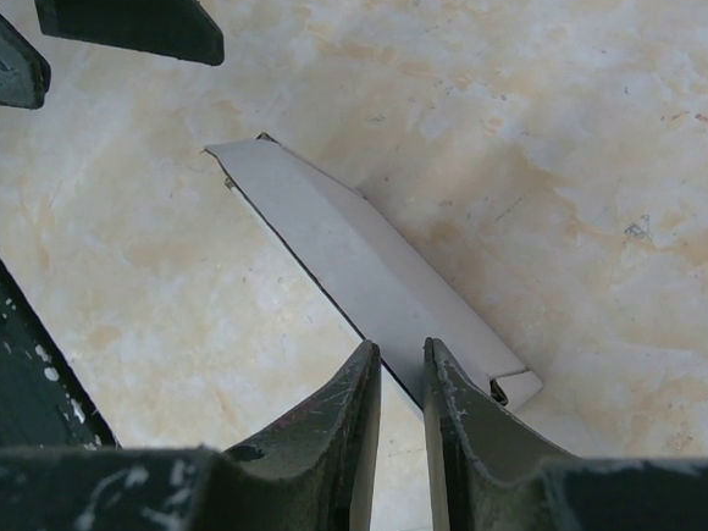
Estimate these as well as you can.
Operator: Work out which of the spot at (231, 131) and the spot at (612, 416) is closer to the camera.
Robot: It looks like the spot at (612, 416) is nearer.
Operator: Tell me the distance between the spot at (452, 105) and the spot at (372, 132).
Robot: It comes to 0.043 meters.
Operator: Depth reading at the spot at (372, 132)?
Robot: Its depth is about 0.276 meters.
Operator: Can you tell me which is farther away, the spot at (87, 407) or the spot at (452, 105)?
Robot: I'd go with the spot at (87, 407).
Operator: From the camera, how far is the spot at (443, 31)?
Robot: Looks like 0.269 meters.
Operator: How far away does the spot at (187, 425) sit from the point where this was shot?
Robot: I'd estimate 0.293 meters.
